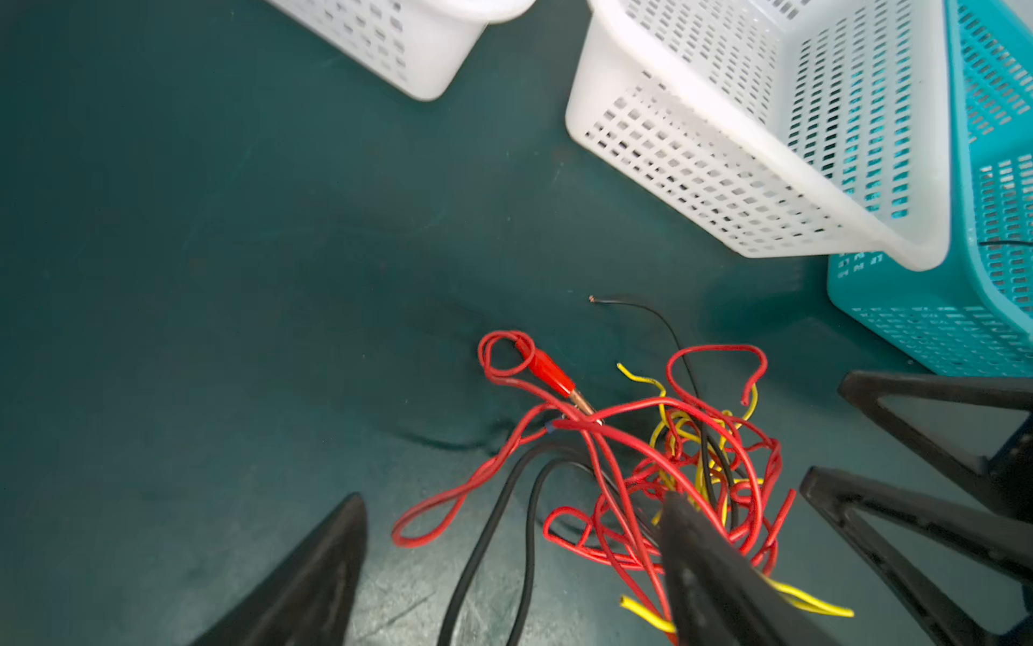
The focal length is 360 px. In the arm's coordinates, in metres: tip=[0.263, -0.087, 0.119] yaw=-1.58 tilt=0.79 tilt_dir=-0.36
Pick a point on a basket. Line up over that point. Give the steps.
Basket: pixel (772, 111)
Spot straight below the gripper: (440, 467)
Offset right in the image ≈ 0.311 m
Offset up in the image ≈ 0.296 m
Image right, in the arm's axes = (cos(yaw), sin(yaw)) = (cos(-1.58), sin(-1.58)) = (-0.009, -1.000)
Image up, in the arm's axes = (-sin(yaw), cos(yaw)) = (1.000, -0.009)
Move = offset right * image right + offset up * image up = 0.311 * (-0.009, -1.000) + 0.296 * (1.000, -0.009) = (0.293, -0.314) m
Target = tip + move = (0.263, -0.087) + (0.293, -0.314) = (0.556, -0.401) m
Distance to move = sqrt(0.293^2 + (-0.314)^2) = 0.429 m
Lined up before the move (within 0.02 m)? 0.429 >= 0.02, so no
